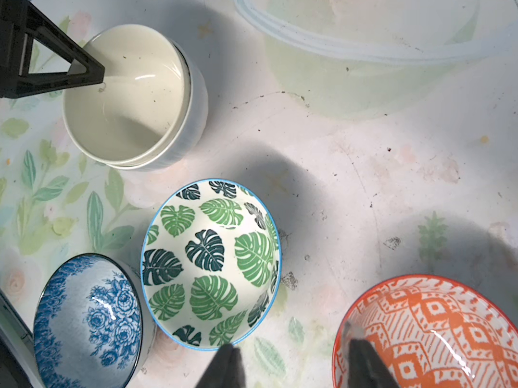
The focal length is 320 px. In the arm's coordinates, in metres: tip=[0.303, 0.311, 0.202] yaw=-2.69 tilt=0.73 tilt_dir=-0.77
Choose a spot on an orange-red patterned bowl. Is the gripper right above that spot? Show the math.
Orange-red patterned bowl: pixel (452, 350)
Where the gripper would land: (352, 284)
Error right in the image ≈ 0.071 m
Error up in the image ≈ -0.039 m
Image right, in the arm's axes = (cos(yaw), sin(yaw)) = (cos(-2.69), sin(-2.69)) = (-0.900, -0.436)
Image up, in the arm's axes = (-sin(yaw), cos(yaw)) = (0.436, -0.900)
Move = error right × image right + error up × image up = 0.071 × (-0.900, -0.436) + (-0.039) × (0.436, -0.900) = (-0.081, 0.004) m
Goal = tip + move = (0.303, 0.311) + (-0.081, 0.004) = (0.222, 0.315) m
Length of the move = √((-0.081)² + 0.004²) = 0.081 m
Lined up (within 0.02 m)? 0.081 ≥ 0.02, so no
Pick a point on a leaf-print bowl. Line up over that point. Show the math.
Leaf-print bowl: pixel (212, 246)
Where the gripper would land: (352, 284)
Error right in the image ≈ -0.125 m
Error up in the image ≈ 0.027 m
Image right, in the arm's axes = (cos(yaw), sin(yaw)) = (cos(-2.69), sin(-2.69)) = (-0.900, -0.436)
Image up, in the arm's axes = (-sin(yaw), cos(yaw)) = (0.436, -0.900)
Move = error right × image right + error up × image up = -0.125 × (-0.900, -0.436) + 0.027 × (0.436, -0.900) = (0.124, 0.030) m
Goal = tip + move = (0.303, 0.311) + (0.124, 0.030) = (0.427, 0.341) m
Length of the move = √(0.124² + 0.030²) = 0.128 m
Lined up already (within 0.02 m)? 0.128 ≥ 0.02, so no
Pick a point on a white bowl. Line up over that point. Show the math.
White bowl: pixel (122, 116)
Where the gripper would land: (352, 284)
Error right in the image ≈ -0.206 m
Error up in the image ≈ 0.140 m
Image right, in the arm's axes = (cos(yaw), sin(yaw)) = (cos(-2.69), sin(-2.69)) = (-0.900, -0.436)
Image up, in the arm's axes = (-sin(yaw), cos(yaw)) = (0.436, -0.900)
Move = error right × image right + error up × image up = -0.206 × (-0.900, -0.436) + 0.140 × (0.436, -0.900) = (0.246, -0.036) m
Goal = tip + move = (0.303, 0.311) + (0.246, -0.036) = (0.549, 0.275) m
Length of the move = √(0.246² + (-0.036)²) = 0.249 m
Lined up already (within 0.02 m)? 0.249 ≥ 0.02, so no
